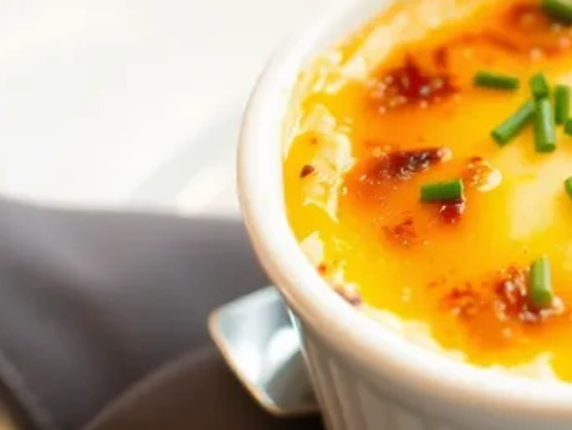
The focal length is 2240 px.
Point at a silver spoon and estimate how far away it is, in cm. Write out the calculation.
Position in the image: (265, 352)
Opposite edges: (234, 300), (300, 415)
Size in the image = √((300 - 234)² + (415 - 300)²) = 133 px
True size ≈ 1.8 cm
Depth = focal length · true size / size in the image = 2240 · 1.8 / 133 = 30.3 cm
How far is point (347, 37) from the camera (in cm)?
31.0
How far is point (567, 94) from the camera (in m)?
0.297
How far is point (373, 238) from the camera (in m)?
0.284
